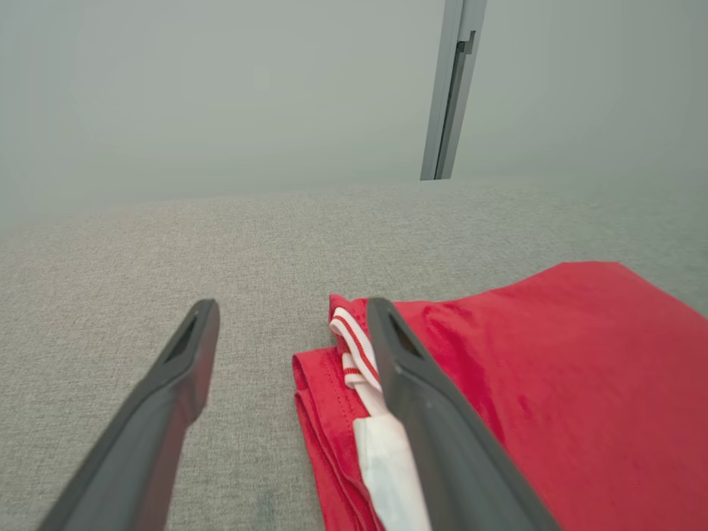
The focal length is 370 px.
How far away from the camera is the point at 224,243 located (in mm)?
314

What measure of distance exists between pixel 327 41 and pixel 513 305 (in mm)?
570

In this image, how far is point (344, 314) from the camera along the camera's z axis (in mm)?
193

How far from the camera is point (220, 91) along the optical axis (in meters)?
0.613

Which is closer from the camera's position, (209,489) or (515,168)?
(209,489)

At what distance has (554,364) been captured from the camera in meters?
0.178

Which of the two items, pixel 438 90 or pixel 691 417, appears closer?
pixel 691 417

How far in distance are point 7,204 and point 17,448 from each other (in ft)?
2.405

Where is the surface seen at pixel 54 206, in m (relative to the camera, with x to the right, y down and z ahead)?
(-0.585, -0.119, 0.652)

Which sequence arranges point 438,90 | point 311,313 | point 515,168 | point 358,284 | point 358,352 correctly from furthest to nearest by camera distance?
1. point 515,168
2. point 438,90
3. point 358,284
4. point 311,313
5. point 358,352

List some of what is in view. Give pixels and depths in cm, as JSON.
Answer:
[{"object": "garment", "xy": [575, 386], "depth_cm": 17.0}]

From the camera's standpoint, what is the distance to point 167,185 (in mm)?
677

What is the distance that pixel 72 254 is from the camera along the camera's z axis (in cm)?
30.5

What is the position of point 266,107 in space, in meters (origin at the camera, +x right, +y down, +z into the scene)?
(-0.152, -0.275, 0.643)

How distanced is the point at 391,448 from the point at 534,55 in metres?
0.759

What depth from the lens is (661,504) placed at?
138 millimetres

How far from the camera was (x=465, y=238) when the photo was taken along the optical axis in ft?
1.051

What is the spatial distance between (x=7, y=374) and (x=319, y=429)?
19.4 centimetres
